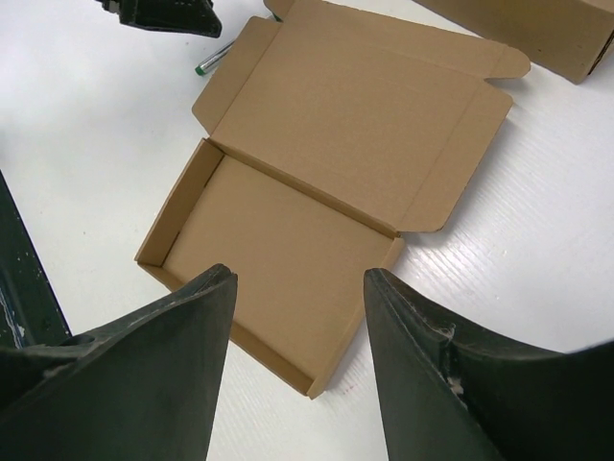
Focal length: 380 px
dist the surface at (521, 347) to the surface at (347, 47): 304 millimeters
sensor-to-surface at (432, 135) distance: 271 millimeters
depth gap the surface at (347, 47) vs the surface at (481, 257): 50 millimeters
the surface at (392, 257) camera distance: 277 millimeters
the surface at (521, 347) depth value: 71 millimeters
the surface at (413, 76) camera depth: 290 millimeters
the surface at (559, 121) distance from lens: 268 millimeters
